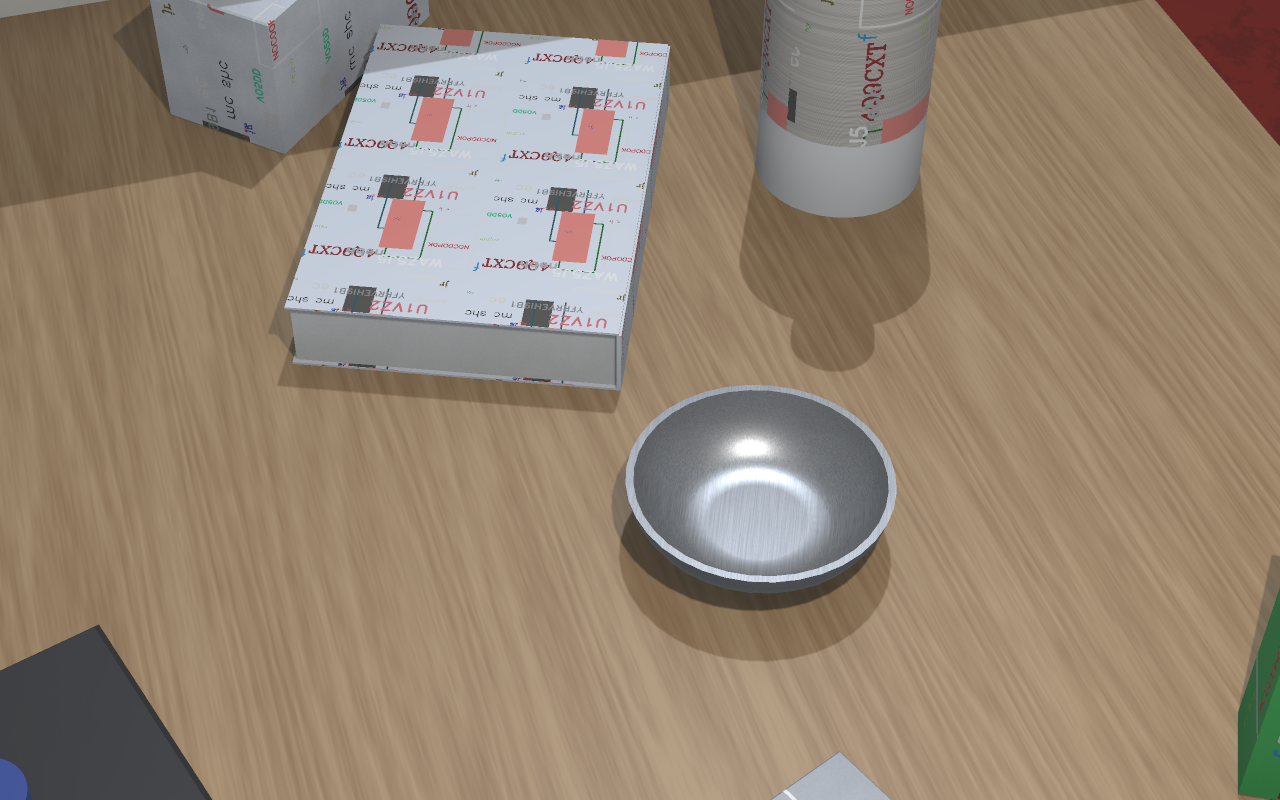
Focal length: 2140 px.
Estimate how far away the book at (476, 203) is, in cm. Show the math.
Actual size ≈ 14.1 cm
Endpoints: (324, 191), (649, 217)
Apparent size = √((649 − 324)² + (217 − 191)²) = 326 px
Distance from the camera = focal length × actual size / apparent size = 2140 × 14.1 / 326 = 92.6 cm
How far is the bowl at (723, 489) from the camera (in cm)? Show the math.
Actual size ≈ 10.2 cm
Endpoints: (626, 489), (896, 489)
Apparent size = 896 − 626 = 270 px
Distance from the camera = focal length × actual size / apparent size = 2140 × 10.2 / 270 = 80.8 cm
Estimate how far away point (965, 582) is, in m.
0.811
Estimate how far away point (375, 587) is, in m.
0.807
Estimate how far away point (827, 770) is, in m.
0.716
